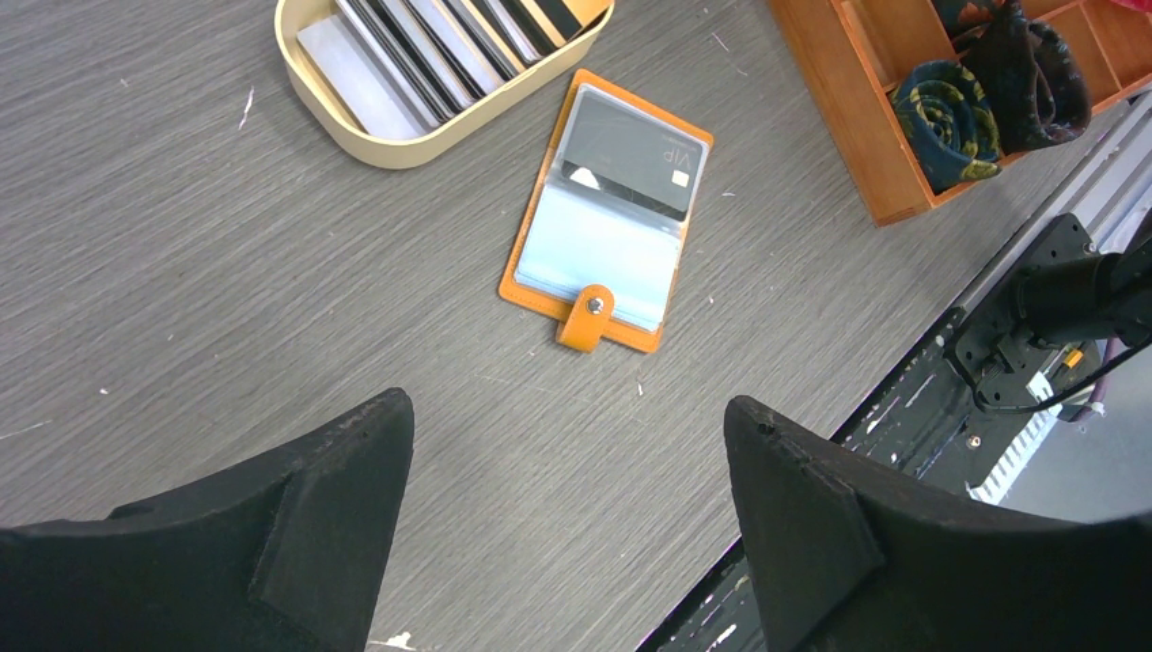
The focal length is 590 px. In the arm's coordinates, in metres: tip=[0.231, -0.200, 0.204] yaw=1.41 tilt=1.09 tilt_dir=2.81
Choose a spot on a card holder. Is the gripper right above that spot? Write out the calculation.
Card holder: pixel (582, 311)
Going straight down, the gripper lands at: (464, 422)
Gap right in the picture ≈ 0.061 m
Gap up in the picture ≈ 0.062 m
Picture right, in the arm's axes = (cos(yaw), sin(yaw)) = (cos(1.41), sin(1.41)) = (0.160, 0.987)
Picture up, in the arm's axes = (-sin(yaw), cos(yaw)) = (-0.987, 0.160)
Move = gap right × picture right + gap up × picture up = 0.061 × (0.160, 0.987) + 0.062 × (-0.987, 0.160) = (-0.051, 0.070) m
Goal = tip + move = (0.231, -0.200) + (-0.051, 0.070) = (0.180, -0.130) m
Length of the move = √((-0.051)² + 0.070²) = 0.087 m
Lined up (within 0.02 m)? 0.087 ≥ 0.02, so no
